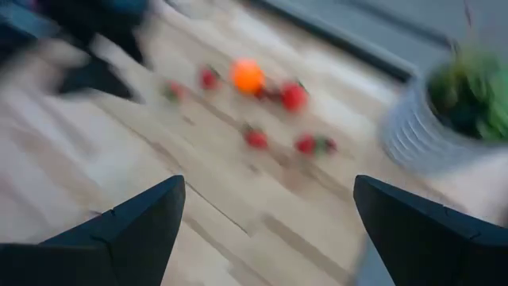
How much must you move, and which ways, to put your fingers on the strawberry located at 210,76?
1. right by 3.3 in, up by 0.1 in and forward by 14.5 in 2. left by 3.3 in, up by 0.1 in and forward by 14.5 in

2. left by 3.3 in, up by 0.1 in and forward by 14.5 in

